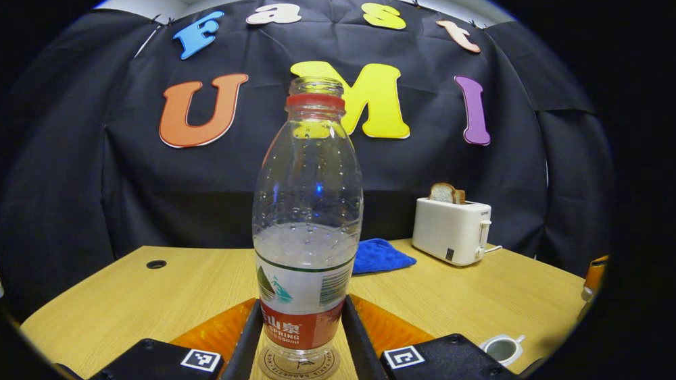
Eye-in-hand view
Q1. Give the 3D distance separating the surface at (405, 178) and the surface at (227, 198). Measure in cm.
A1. 50.9 cm

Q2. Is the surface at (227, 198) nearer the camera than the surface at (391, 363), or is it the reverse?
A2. the surface at (391, 363)

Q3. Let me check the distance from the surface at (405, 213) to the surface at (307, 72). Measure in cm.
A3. 56.5 cm

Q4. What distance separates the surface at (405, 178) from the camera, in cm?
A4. 62.6 cm

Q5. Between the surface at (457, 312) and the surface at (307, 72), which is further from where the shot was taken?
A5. the surface at (307, 72)

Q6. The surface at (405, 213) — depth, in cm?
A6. 63.8 cm

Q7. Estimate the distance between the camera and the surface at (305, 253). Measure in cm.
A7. 9.3 cm

